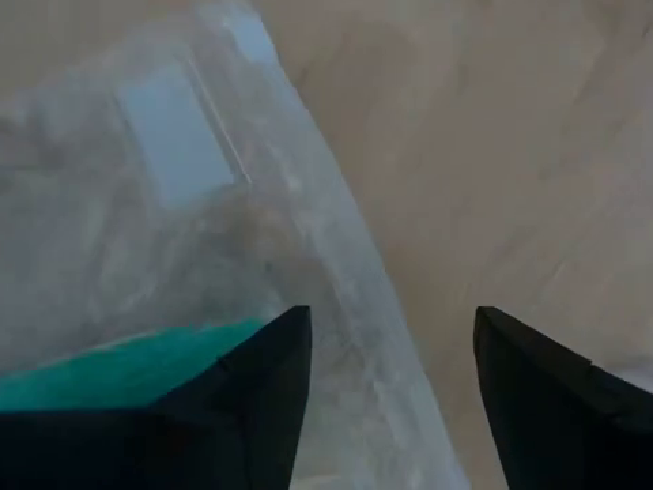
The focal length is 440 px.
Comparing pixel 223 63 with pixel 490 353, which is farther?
pixel 223 63

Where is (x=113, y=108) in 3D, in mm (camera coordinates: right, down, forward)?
(-70, -45, 147)

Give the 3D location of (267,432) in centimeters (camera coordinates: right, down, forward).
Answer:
(-0.9, 2.9, 6.8)

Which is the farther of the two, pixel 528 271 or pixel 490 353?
pixel 528 271

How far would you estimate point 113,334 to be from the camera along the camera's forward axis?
0.144 metres

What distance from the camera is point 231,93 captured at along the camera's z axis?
14.7 centimetres

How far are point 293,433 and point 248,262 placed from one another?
0.070 meters

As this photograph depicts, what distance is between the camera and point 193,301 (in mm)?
145

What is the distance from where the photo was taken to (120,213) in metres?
0.146

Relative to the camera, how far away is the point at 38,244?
145 mm

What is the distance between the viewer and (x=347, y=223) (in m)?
0.146

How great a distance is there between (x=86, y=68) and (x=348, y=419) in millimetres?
144

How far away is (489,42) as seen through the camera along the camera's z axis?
0.488 feet

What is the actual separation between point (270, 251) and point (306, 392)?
5.9 centimetres

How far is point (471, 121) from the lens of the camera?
0.148 meters

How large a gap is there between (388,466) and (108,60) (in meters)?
0.162

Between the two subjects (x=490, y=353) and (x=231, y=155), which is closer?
(x=490, y=353)

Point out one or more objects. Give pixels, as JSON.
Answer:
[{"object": "clear bag", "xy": [139, 232]}]
